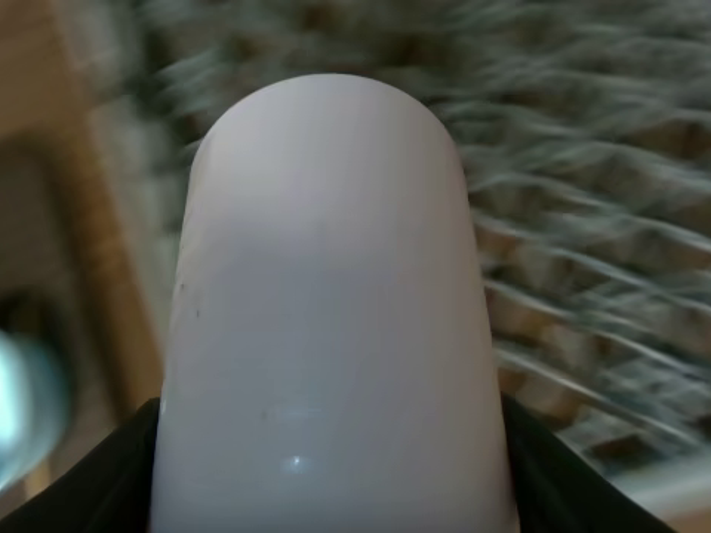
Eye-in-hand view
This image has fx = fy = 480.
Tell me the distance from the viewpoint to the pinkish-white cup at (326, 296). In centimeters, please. 7.2 cm
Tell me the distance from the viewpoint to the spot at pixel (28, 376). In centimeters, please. 32.1 cm
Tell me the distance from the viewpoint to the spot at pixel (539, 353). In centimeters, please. 31.7 cm
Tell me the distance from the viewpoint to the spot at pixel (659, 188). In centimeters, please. 31.3 cm
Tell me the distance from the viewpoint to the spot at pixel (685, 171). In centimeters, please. 31.1 cm
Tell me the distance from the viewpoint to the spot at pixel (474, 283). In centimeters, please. 9.0 cm
